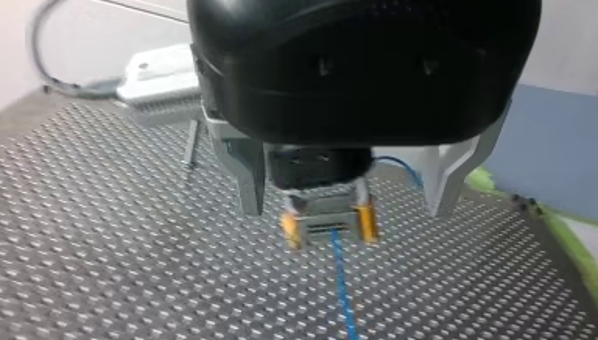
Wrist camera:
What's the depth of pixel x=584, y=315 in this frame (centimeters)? 55.8 cm
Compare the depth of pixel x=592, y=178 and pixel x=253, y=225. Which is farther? pixel x=592, y=178
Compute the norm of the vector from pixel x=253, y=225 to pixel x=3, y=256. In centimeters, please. 24.3 cm
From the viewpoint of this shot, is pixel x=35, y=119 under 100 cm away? yes
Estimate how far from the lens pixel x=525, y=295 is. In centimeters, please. 56.4 cm
